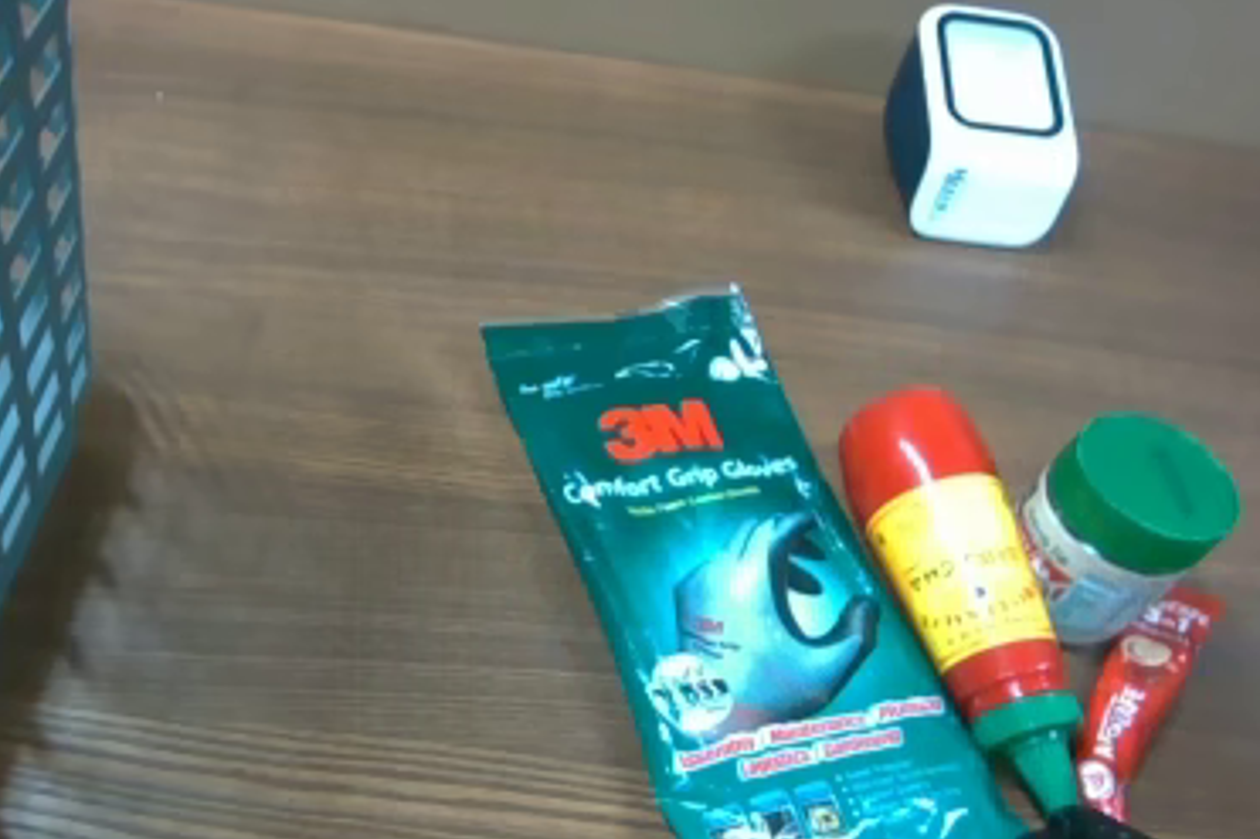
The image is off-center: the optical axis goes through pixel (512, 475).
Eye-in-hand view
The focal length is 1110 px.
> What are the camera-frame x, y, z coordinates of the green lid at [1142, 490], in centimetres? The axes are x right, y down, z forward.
24.5, 0.6, 42.6
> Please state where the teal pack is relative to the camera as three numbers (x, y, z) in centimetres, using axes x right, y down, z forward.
11.2, 10.8, 39.9
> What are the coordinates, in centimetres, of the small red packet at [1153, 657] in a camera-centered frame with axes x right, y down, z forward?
27.1, 7.7, 46.2
